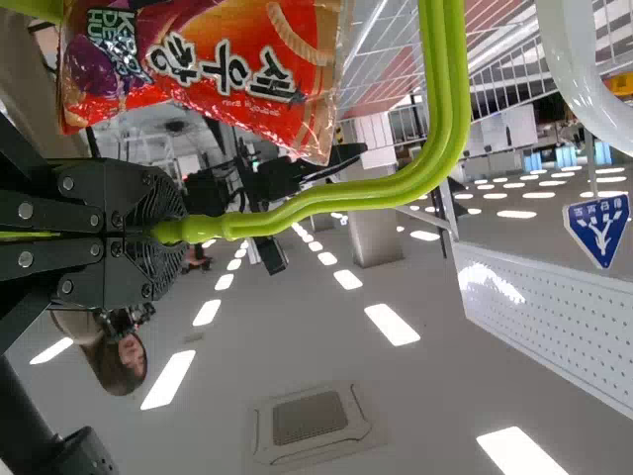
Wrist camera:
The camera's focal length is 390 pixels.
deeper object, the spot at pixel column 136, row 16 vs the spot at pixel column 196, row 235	spot at pixel column 136, row 16
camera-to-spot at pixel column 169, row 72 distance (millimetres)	230
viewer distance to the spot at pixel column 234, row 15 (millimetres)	202
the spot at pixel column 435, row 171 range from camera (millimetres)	146
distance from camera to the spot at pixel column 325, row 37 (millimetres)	199
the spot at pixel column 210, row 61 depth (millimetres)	217
